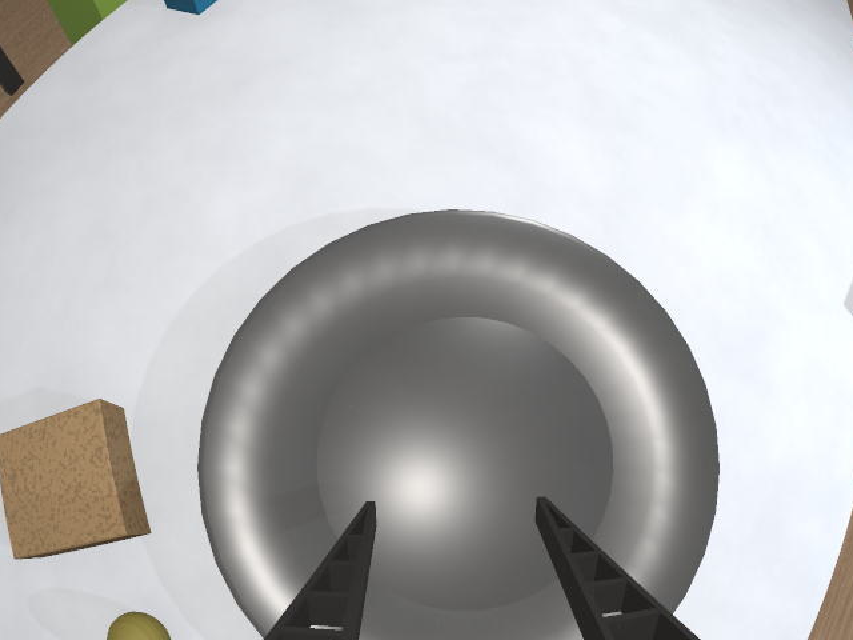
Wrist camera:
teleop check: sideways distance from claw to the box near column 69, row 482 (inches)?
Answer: That's 6.7 in left.
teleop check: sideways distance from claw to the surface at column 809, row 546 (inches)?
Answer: That's 7.9 in right.
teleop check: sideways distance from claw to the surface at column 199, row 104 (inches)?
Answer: That's 6.2 in left.
